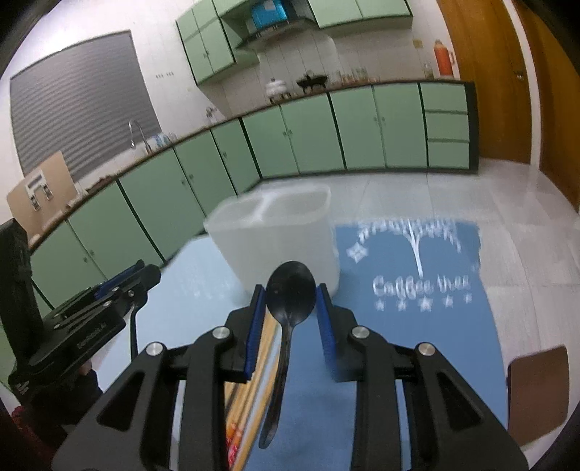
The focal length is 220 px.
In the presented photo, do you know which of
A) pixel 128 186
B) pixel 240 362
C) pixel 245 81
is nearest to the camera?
pixel 240 362

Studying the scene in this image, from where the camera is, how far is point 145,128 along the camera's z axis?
5.224ft

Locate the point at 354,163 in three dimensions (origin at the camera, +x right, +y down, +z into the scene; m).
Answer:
(0.555, -0.639, 1.794)

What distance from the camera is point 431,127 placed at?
1.279 m

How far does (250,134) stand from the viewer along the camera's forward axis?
204.5 centimetres

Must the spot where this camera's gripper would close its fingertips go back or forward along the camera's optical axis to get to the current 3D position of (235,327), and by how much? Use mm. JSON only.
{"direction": "back", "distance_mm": 47}

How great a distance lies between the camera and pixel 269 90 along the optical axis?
1832mm

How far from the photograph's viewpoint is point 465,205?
3.516 feet

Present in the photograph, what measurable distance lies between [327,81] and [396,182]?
1132mm

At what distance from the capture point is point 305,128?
178.2 cm

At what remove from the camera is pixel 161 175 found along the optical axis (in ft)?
4.376

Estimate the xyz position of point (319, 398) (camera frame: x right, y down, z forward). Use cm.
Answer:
(2.8, 15.7, 17.4)

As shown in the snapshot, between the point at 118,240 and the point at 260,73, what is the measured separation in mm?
2240

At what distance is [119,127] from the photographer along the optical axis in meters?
1.359

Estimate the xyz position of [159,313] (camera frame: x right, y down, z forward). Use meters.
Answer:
(-0.235, 0.137, 0.334)

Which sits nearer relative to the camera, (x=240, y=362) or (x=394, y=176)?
(x=240, y=362)

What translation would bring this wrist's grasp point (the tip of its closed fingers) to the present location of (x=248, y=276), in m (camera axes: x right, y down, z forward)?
(-0.056, 0.017, 0.161)

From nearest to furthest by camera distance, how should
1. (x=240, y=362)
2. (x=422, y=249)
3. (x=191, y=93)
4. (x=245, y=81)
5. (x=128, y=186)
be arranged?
(x=240, y=362)
(x=422, y=249)
(x=128, y=186)
(x=191, y=93)
(x=245, y=81)

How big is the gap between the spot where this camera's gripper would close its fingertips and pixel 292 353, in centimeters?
13.5

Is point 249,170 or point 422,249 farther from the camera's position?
point 249,170

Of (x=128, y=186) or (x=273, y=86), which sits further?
(x=273, y=86)

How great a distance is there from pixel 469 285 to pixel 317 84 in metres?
2.069

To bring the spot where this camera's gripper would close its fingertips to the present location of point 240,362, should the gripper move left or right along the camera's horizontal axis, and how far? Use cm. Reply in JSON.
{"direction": "left", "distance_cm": 1.8}

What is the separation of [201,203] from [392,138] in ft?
5.230

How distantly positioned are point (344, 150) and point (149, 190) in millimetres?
1556

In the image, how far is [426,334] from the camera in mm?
191

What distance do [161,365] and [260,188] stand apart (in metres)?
2.223
